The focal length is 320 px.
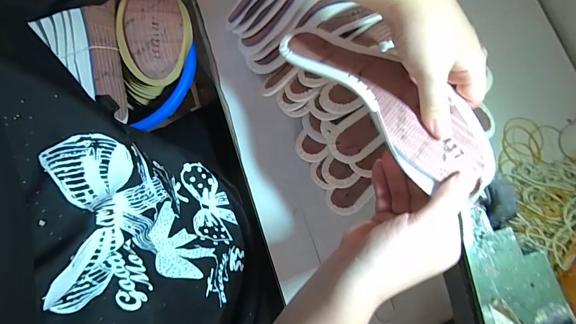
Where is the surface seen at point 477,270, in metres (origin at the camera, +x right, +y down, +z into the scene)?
(0.155, 0.088, 0.253)

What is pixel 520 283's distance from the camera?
24.8cm

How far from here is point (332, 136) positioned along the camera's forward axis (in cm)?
40.9

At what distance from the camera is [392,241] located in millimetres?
232

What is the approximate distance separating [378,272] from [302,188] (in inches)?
9.23

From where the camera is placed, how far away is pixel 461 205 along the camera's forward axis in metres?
0.249

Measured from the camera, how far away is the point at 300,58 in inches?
12.70

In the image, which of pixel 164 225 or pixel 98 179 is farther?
pixel 164 225

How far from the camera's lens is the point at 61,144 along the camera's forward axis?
20.6 cm

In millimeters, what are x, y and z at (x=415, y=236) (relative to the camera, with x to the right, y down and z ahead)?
(95, 56, 232)

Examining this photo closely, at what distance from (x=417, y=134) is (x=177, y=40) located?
0.383 m

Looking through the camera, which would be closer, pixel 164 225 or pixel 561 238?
pixel 164 225

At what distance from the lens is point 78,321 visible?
18.2cm

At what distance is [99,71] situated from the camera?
0.425 m

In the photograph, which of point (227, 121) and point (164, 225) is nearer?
point (164, 225)

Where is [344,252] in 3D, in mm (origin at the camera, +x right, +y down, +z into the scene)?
(46, 74, 256)

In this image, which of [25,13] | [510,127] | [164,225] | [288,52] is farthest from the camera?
[510,127]

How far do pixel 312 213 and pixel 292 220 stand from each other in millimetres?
30

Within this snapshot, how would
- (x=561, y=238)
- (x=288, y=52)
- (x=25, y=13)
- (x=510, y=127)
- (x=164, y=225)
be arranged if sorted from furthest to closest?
(x=510, y=127), (x=561, y=238), (x=288, y=52), (x=164, y=225), (x=25, y=13)

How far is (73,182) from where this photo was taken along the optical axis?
204mm

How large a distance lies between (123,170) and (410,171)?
22.2 cm

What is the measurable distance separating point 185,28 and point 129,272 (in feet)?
1.279

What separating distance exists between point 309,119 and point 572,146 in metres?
0.367
